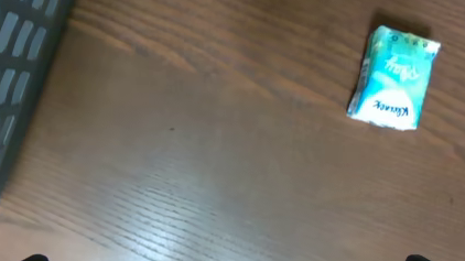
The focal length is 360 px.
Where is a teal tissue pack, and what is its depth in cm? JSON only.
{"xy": [399, 57], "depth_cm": 28.2}
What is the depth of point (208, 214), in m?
0.332
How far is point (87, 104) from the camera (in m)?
0.327
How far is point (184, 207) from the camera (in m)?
0.332
